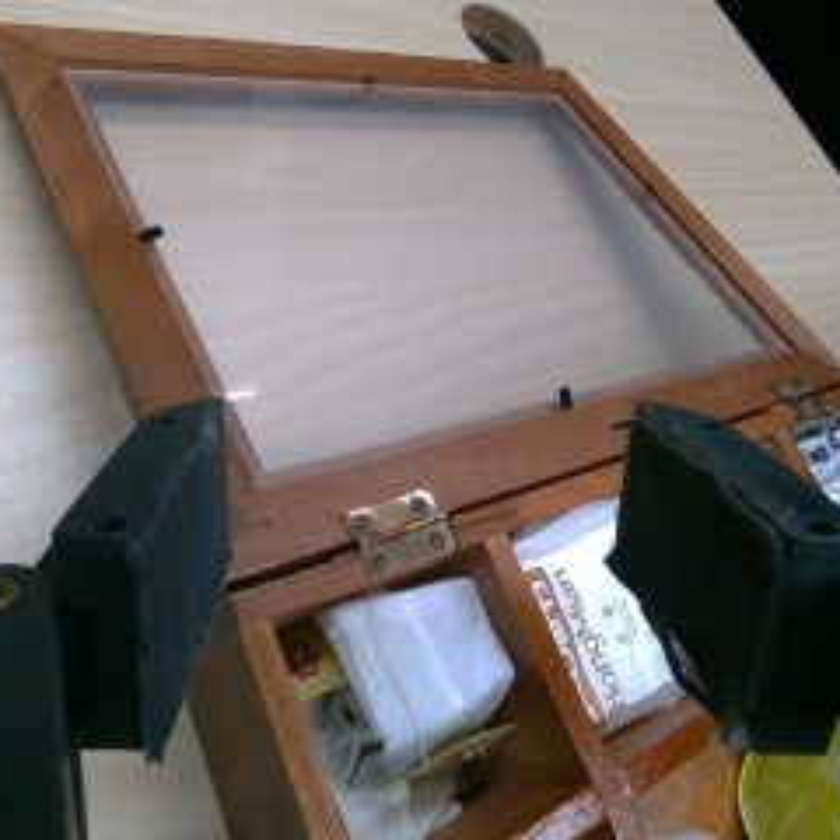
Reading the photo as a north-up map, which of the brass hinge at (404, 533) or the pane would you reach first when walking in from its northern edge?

the pane

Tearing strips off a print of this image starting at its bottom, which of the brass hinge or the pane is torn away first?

the brass hinge

